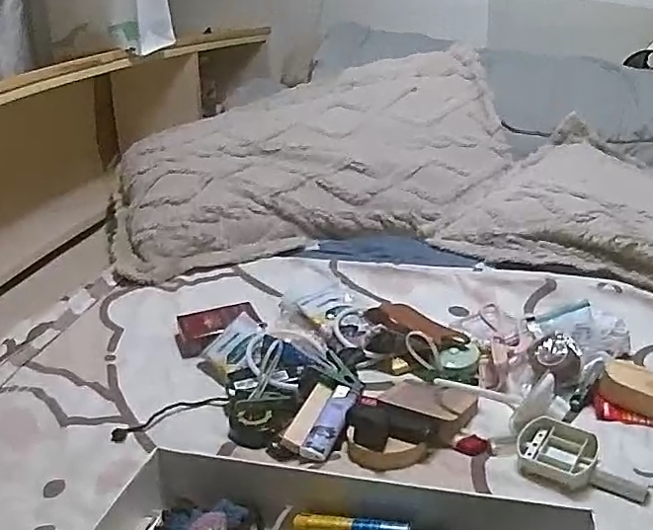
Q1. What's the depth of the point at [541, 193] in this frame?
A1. About 841 millimeters

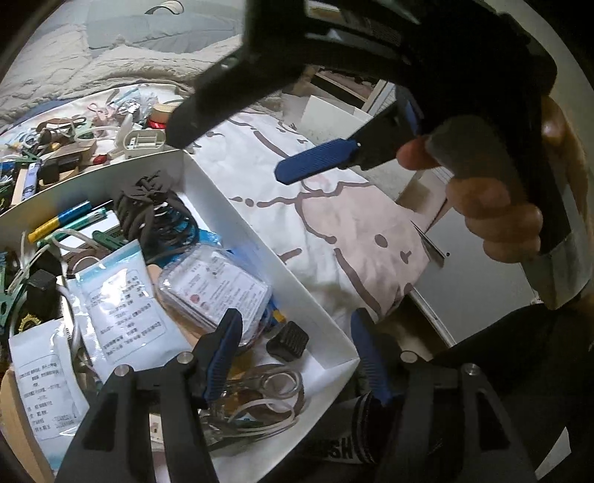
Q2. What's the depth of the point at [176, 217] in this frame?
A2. About 169 millimeters

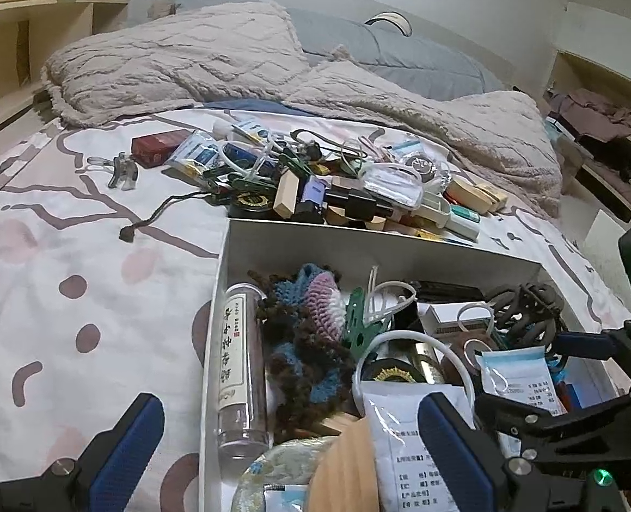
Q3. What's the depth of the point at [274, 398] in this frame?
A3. About 161 millimeters

